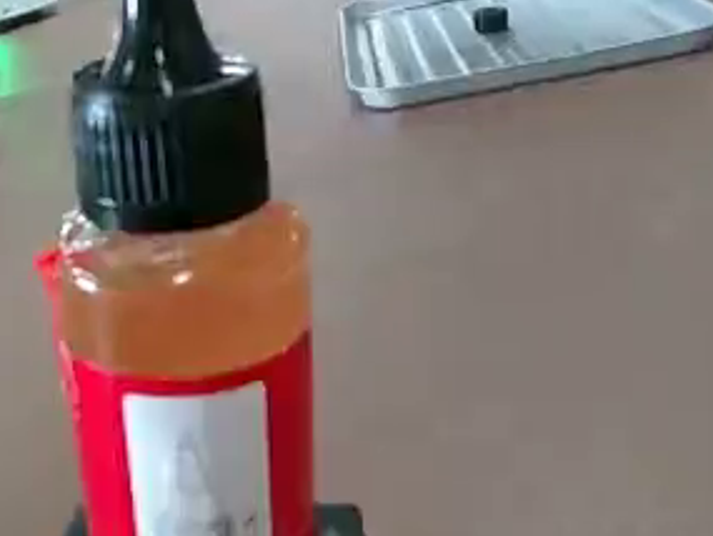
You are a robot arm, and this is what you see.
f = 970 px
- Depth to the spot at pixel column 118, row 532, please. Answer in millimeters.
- Around 119 millimetres.
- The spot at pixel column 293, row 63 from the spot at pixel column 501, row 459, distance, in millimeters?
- Around 448 millimetres.
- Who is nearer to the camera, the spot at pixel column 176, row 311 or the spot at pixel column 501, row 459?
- The spot at pixel column 176, row 311.
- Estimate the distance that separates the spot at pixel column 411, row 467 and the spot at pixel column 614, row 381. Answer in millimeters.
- Around 59 millimetres.
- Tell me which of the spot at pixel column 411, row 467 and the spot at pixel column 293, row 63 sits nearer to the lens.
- The spot at pixel column 411, row 467.
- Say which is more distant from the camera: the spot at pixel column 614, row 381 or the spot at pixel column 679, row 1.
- The spot at pixel column 679, row 1.
